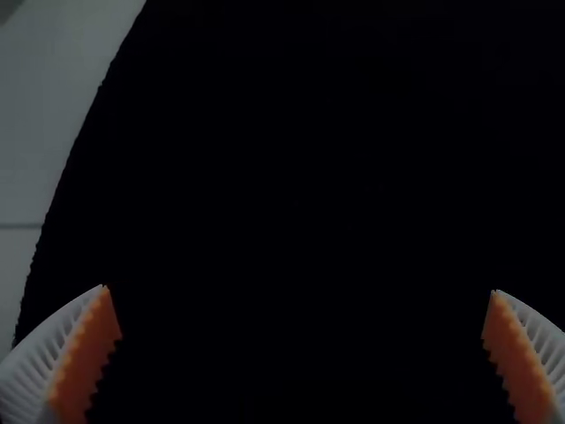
[request] How far into the scene is pixel column 30, row 193, counting from the camera? Tell me briefly.
[reply] Maybe 0.296 m.
[request] camera to pixel column 71, row 28 distance pls
Tell me briefly.
[reply] Maybe 0.448 m.
[request] depth of pixel column 18, row 269
Tell me briefly.
[reply] 0.261 m or so.
